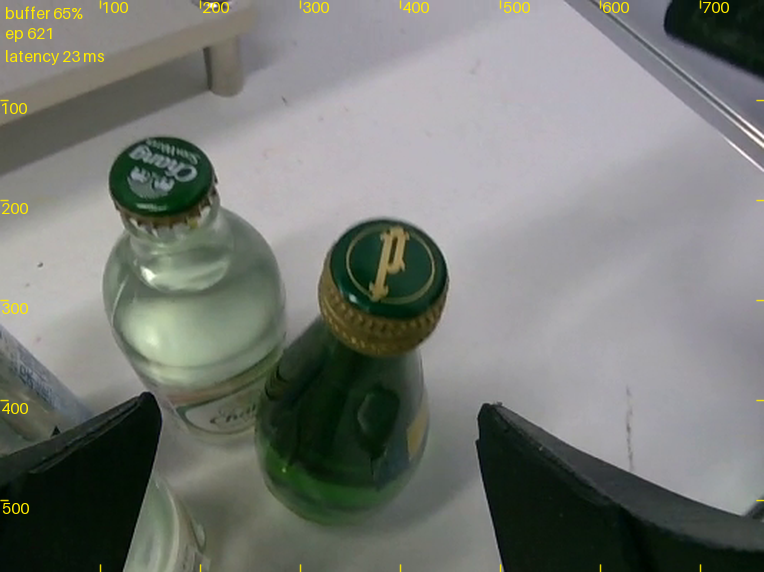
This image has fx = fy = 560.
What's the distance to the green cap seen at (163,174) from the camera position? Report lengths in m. Approx. 0.145 metres
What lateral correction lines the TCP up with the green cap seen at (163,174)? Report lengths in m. Left 0.040 metres
